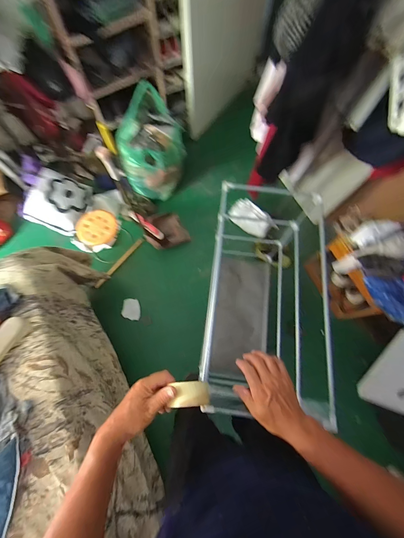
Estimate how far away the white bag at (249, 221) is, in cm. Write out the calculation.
Endpoints: (232, 205), (268, 232)
Physical size ≈ 31.1 cm
Apparent size = sqrt((268 - 232)^2 + (232 - 205)^2) = 45 px
Focal length ≈ 230 px
Distance from the camera = focal length * physical size / apparent size = 230 * 31.1 / 45 = 159.0 cm
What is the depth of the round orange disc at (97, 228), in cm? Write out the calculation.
Endpoints: (75, 227), (118, 227)
Physical size ≈ 26.7 cm
Apparent size = 118 - 75 = 43 px
Distance from the camera = focal length * physical size / apparent size = 230 * 26.7 / 43 = 142.8 cm
